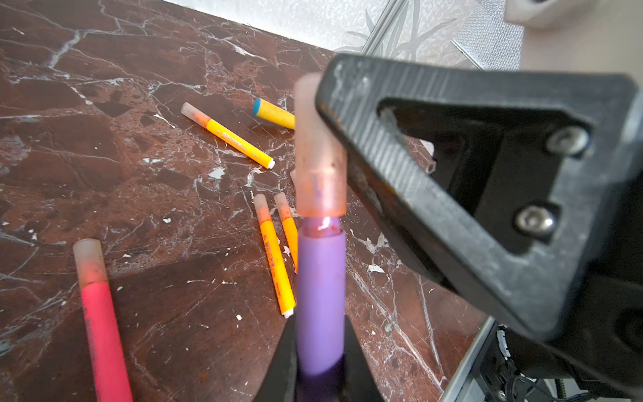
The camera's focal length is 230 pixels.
[request] With the camera held level facing south, which way from centre lies the pen cap near (88, 253), west or east?
[reply] East.
[request] If you faced the camera, which of your ears, left or right, would be nearer to the pen cap near (88, 253)?
[reply] Right.
